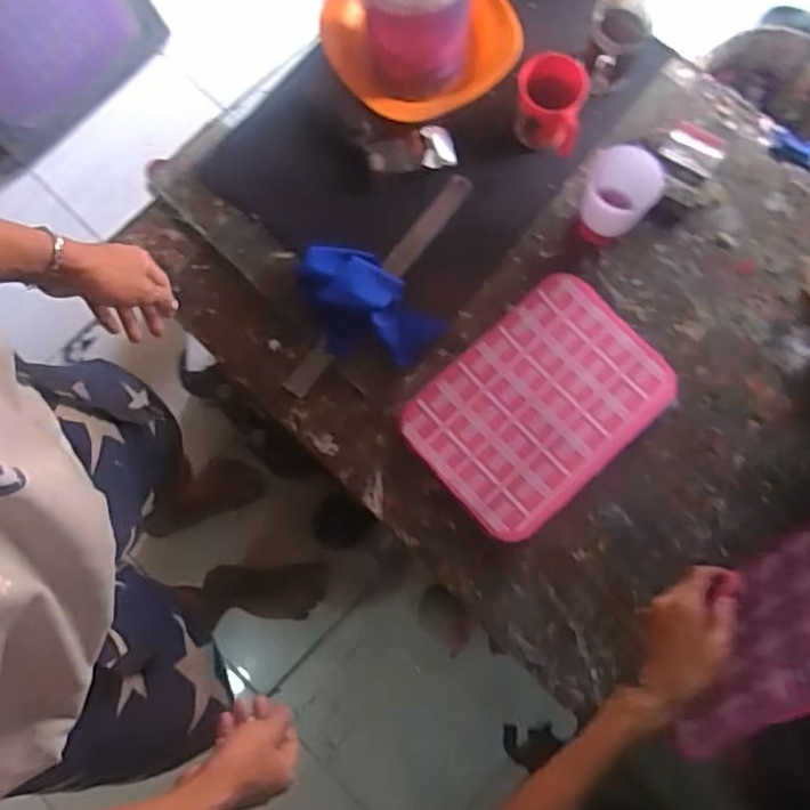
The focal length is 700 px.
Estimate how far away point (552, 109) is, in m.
0.78
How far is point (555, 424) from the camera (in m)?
0.78
